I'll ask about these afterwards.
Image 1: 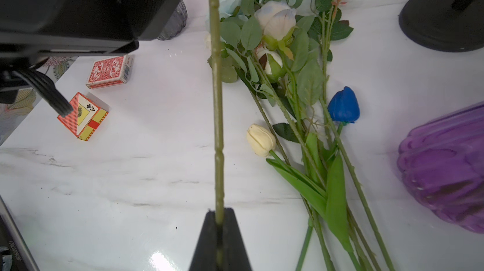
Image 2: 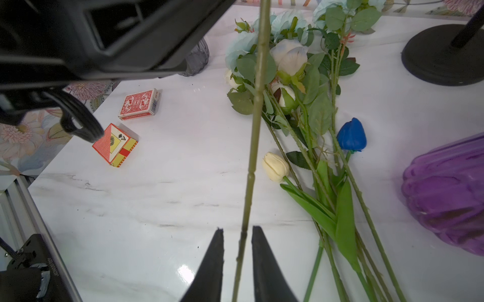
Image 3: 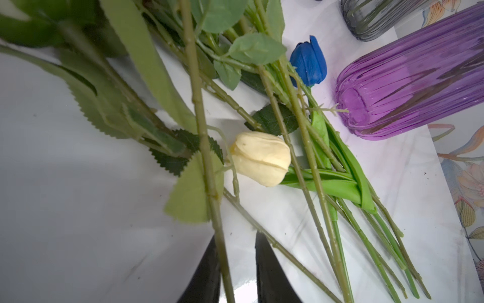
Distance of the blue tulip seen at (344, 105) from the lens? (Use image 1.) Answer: 24.6cm
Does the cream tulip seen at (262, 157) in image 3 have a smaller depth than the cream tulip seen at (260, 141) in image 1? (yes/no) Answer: Yes
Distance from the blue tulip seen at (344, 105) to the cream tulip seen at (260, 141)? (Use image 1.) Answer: 11.3cm
